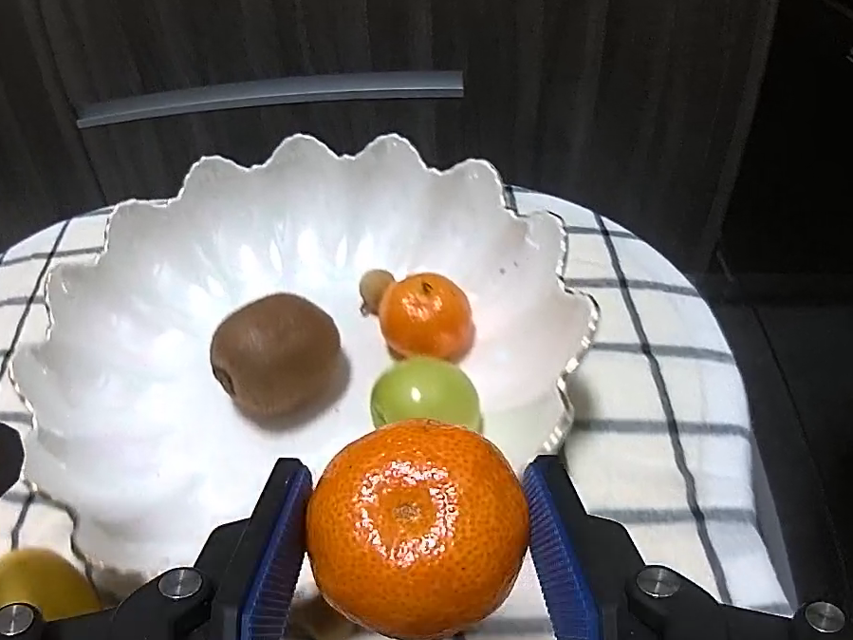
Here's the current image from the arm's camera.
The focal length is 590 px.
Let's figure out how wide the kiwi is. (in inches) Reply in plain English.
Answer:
roughly 2.4 inches
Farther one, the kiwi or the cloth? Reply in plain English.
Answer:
The cloth is further away.
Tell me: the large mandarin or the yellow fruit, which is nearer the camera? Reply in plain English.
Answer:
The closer one is the large mandarin.
